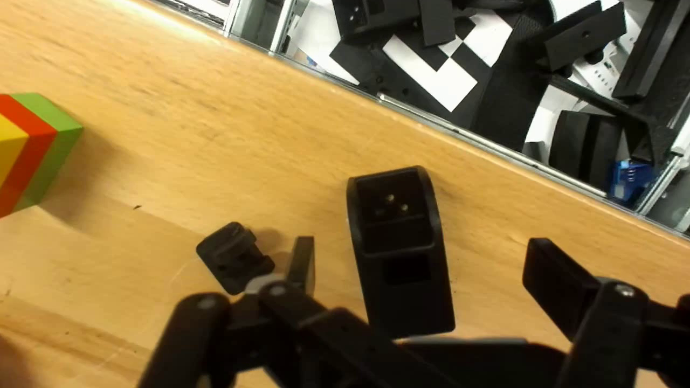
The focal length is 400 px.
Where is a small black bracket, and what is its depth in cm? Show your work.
Pixel: (396, 232)
Opposite edges: (356, 261), (444, 246)
Span in pixels = sqrt((444 - 356)**2 + (261 - 246)**2) = 89 px
Actual span ~ 4.4 cm
Depth = focal length * actual span / span in pixels = 400 * 4.4 / 89 = 19.8 cm
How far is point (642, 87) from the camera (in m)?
0.39
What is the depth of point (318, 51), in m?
0.44
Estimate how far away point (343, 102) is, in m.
0.22
